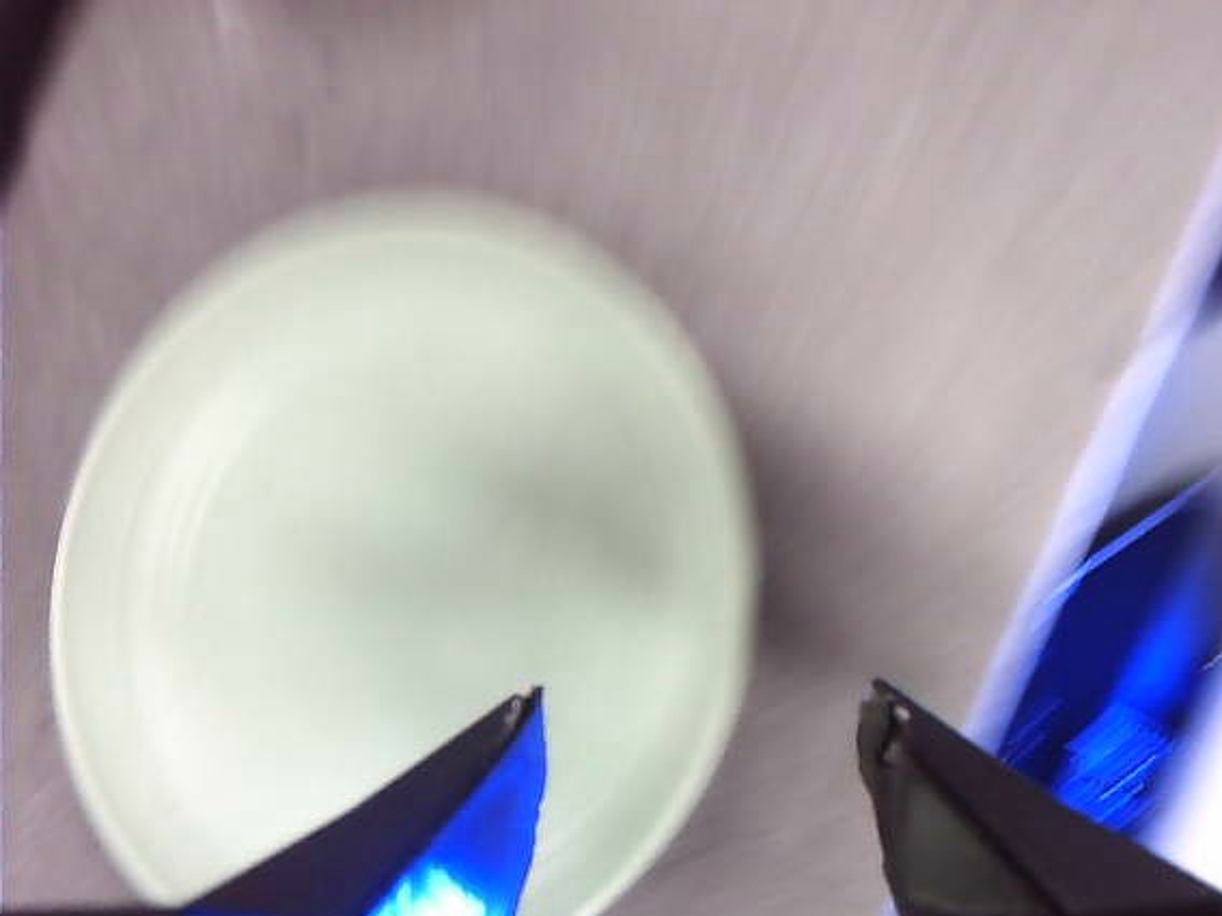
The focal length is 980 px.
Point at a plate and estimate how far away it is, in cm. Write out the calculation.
Position in the image: (410, 473)
Endpoints: (70, 507), (750, 625)
Span in the image = sqrt((750 - 70)^2 + (625 - 507)^2) = 690 px
Physical span: about 19.4 cm
Distance = focal length * physical span / span in the image = 980 * 19.4 / 690 = 27.6 cm
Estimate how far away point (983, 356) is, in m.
0.24
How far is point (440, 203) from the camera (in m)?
0.29
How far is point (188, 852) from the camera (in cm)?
27.3
